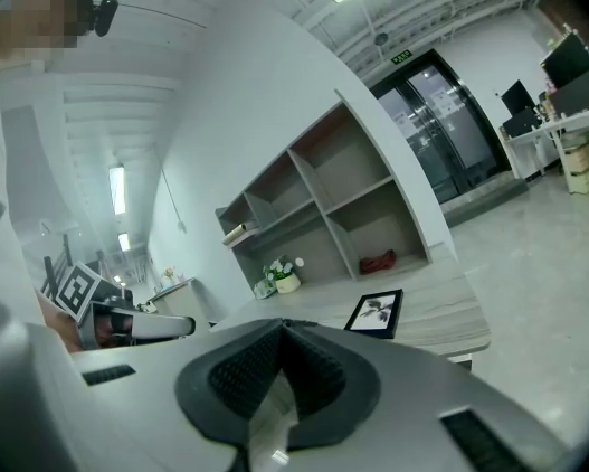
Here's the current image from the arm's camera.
Compare the depth of the spot at [382, 171] and the spot at [284, 241]; which is closer to the camera? the spot at [382, 171]
Compare the depth of the spot at [214, 147] and the spot at [191, 238]; which is closer to the camera? the spot at [214, 147]
Compare the depth of the spot at [312, 83] and the spot at [267, 264]; which is closer to the camera? the spot at [312, 83]
How far from the camera would you say the spot at [165, 194] is? No need to be exact. around 1788 mm
Can you estimate how far the spot at [165, 194] is from the spot at [382, 171]? No need to be exact. around 2347 mm
how far is the spot at [214, 147] from the spot at [191, 238] in real life
No need to be exact. around 1041 mm
need distance the spot at [312, 83] to the spot at [284, 241]
No need to be exact. around 770 mm
